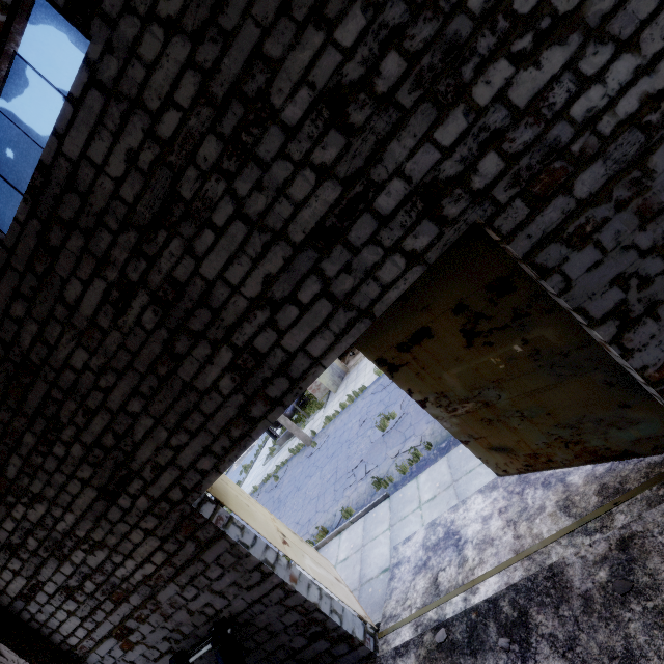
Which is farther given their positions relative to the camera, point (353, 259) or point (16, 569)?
point (16, 569)

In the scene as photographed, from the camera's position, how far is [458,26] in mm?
2887

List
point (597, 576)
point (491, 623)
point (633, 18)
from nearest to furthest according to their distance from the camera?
1. point (633, 18)
2. point (597, 576)
3. point (491, 623)

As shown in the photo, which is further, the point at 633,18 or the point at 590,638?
the point at 590,638

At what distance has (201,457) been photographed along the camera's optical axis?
4742 mm

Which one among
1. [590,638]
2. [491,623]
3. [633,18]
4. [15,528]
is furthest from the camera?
[15,528]

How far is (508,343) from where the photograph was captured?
4273mm

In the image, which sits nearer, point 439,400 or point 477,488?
point 439,400

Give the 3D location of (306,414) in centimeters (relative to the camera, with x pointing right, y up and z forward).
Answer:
(-182, -590, 2377)

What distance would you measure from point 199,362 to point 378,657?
5.54 meters

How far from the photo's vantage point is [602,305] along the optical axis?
11.0 ft

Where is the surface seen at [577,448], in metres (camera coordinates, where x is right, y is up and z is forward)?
(3.52, -1.68, 4.77)

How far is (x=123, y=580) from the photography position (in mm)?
5832

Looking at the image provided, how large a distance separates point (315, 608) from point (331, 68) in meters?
7.20

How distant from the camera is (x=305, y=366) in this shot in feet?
13.3

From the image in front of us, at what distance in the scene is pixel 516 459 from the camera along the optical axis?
5.49 m

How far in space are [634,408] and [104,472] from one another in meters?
7.36

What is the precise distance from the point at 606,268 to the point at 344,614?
6.26 meters

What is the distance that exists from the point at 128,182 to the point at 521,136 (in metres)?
4.10

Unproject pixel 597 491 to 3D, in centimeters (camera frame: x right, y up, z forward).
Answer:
(366, -220, 459)

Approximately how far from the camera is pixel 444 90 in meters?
3.04

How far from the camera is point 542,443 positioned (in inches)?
198

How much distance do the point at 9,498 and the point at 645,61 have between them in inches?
394
